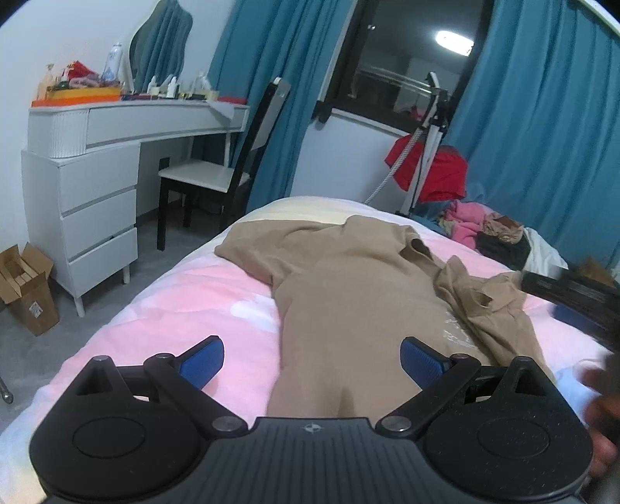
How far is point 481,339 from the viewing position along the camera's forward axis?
342 mm

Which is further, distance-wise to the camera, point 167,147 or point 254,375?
point 167,147

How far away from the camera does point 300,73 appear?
4.421ft

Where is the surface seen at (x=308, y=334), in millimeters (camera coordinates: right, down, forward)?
(-4, 59, 264)

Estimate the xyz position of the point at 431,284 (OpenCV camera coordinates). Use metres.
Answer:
(0.180, 0.022, 0.417)

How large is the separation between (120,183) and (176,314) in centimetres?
85.0

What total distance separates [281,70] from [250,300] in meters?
1.59

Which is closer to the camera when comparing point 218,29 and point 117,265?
point 117,265

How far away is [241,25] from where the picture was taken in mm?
1255

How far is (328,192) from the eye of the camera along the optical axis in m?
1.70

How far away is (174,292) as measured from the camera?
283mm

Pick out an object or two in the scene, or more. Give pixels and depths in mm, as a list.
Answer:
- pink bed cover (186, 294): 281 mm

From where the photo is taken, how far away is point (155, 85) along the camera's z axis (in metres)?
1.08

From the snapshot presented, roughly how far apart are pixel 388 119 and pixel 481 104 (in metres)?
0.56

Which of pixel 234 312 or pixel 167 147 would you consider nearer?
pixel 234 312

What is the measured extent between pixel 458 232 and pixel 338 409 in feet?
4.15

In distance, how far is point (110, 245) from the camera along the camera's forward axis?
0.89m

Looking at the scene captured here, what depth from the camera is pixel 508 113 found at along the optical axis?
114.9 cm
